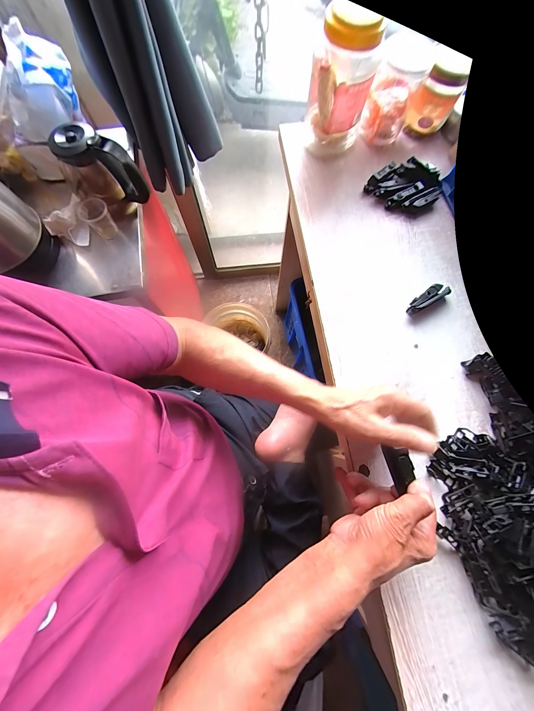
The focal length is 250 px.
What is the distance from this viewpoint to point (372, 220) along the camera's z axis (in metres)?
0.447

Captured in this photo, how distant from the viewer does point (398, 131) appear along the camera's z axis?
477 mm

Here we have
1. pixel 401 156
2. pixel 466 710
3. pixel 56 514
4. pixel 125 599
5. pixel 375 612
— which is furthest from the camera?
pixel 401 156

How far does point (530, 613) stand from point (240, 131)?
2011mm

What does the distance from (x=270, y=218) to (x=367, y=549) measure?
1.354 meters

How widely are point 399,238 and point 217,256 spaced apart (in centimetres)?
104.3

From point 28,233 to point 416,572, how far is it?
2.592ft

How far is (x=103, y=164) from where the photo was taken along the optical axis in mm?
453

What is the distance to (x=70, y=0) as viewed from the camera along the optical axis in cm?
40.8

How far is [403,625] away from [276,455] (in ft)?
0.882

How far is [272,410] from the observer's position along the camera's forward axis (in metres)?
0.558

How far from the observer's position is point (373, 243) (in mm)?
430

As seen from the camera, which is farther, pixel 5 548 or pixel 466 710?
pixel 466 710

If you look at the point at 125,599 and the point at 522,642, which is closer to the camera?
the point at 125,599

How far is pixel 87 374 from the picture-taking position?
0.679 feet

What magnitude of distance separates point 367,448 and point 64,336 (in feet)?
1.179

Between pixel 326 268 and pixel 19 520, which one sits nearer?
pixel 19 520

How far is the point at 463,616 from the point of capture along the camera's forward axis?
297mm

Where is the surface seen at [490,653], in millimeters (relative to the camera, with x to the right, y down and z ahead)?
(258, 344, 289)

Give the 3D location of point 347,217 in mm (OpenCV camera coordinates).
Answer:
(144, -244, 446)

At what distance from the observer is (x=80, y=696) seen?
0.453 ft

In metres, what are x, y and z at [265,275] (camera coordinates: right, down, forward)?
(-0.004, -0.400, 1.263)

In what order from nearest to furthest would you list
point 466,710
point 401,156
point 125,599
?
point 125,599
point 466,710
point 401,156
